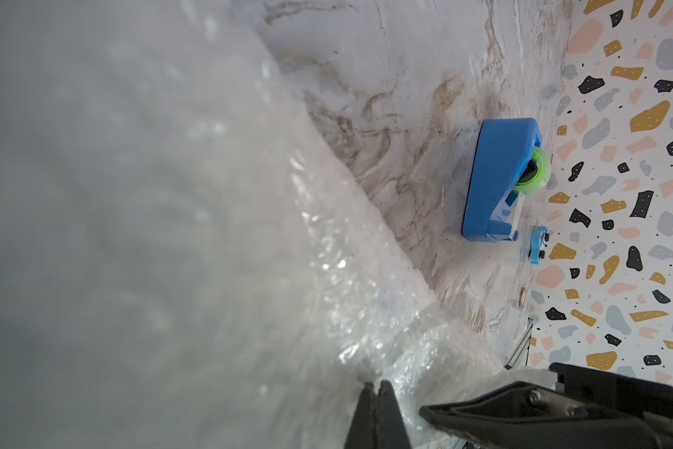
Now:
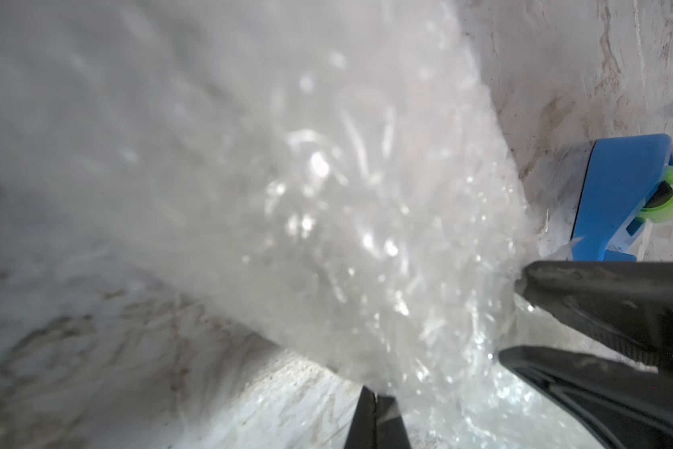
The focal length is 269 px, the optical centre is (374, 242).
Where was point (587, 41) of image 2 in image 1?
[474, 24]
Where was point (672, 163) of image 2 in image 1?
[537, 144]
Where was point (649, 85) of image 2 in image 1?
[527, 71]
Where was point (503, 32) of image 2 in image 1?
[390, 8]
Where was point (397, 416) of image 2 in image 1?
moved
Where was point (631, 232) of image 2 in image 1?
[509, 203]
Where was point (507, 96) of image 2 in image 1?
[398, 76]
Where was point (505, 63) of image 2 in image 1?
[394, 41]
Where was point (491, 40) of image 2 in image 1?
[378, 15]
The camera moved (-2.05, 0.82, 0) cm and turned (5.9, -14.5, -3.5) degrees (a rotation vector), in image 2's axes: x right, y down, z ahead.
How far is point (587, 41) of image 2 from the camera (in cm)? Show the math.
Match in image 1: (474, 24)
Lens distortion: small, but non-square pixels can throw off triangulation
Depth by eye ≈ 22.8 cm
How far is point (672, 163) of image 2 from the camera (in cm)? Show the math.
Match in image 1: (537, 144)
Lens distortion: small
Without the rotation = (537, 144) rotated by (-5.9, 14.5, 3.5) degrees = (648, 171)
Disparity in x = 648 − 672 = -24 px
Pixels from centre = 648 − 374 = 274 px
Depth = (focal length × move right − pixels from centre × move ahead) ÷ disparity = (269 × (-2.05) − 274 × 0) ÷ (-24) = (-551.45 − 0) ÷ (-24) = -551.45 ÷ (-24) = 23.0 cm
